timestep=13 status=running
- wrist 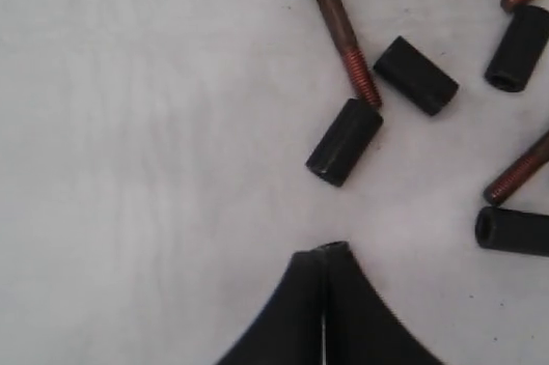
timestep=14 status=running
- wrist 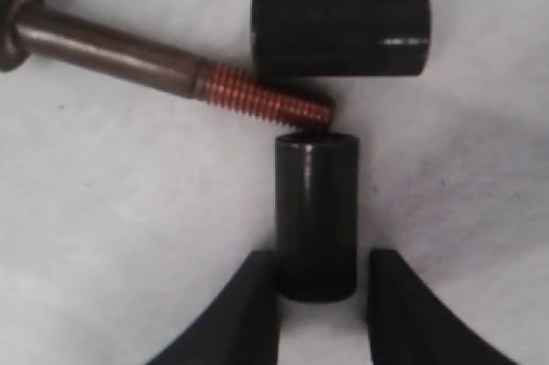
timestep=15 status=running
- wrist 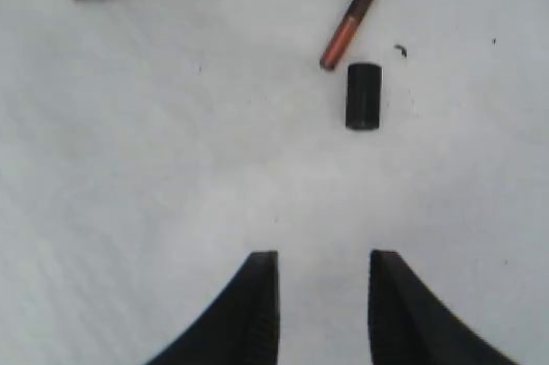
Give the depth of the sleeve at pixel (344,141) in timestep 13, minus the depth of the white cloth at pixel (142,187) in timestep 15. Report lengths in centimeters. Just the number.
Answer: -3.4
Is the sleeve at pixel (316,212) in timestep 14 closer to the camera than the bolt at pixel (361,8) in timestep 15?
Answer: yes
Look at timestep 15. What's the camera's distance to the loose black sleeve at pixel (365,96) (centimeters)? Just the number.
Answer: 25.2
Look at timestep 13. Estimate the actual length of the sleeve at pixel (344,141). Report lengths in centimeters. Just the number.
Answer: 3.5
